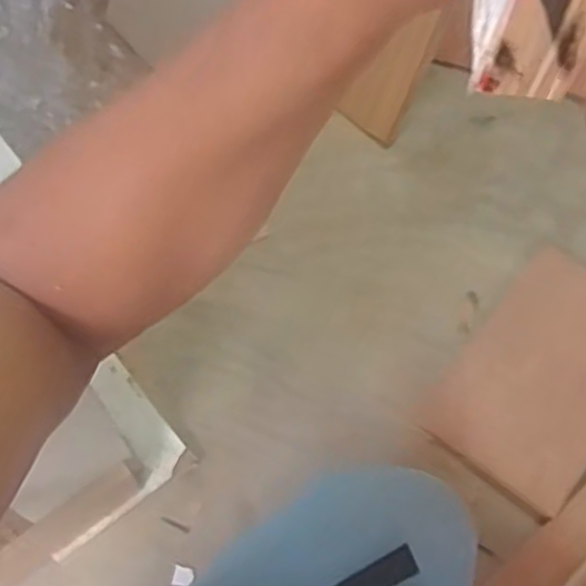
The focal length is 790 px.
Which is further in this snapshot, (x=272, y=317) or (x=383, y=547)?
(x=272, y=317)

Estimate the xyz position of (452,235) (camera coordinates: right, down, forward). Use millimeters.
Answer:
(224, -81, 1102)

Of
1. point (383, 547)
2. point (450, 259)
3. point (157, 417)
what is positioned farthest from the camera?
point (450, 259)

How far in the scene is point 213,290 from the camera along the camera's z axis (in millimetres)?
1048

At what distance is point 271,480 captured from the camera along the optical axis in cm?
94.8

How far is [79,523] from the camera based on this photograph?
34.52 inches

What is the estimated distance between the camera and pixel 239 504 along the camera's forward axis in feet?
3.100

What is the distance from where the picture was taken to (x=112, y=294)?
0.341 m

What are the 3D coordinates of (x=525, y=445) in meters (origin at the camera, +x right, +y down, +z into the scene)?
(0.286, 0.187, 0.958)

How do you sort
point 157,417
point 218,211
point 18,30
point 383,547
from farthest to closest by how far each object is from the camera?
point 18,30 → point 157,417 → point 383,547 → point 218,211

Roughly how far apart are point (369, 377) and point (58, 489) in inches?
15.83

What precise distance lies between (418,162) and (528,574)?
57.7cm

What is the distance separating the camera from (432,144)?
1172 millimetres

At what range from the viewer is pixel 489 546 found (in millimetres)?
924

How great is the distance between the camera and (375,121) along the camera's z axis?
1143 mm

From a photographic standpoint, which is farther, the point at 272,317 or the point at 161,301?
the point at 272,317

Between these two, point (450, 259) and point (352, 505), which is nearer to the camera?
point (352, 505)

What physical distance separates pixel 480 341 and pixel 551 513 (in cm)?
23.4

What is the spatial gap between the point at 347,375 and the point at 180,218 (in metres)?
0.712

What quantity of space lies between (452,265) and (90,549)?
59.2 centimetres

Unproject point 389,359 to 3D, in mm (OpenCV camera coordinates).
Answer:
(125, 86, 1022)

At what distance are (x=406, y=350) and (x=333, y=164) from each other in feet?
0.940

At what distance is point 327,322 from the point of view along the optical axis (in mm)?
1034
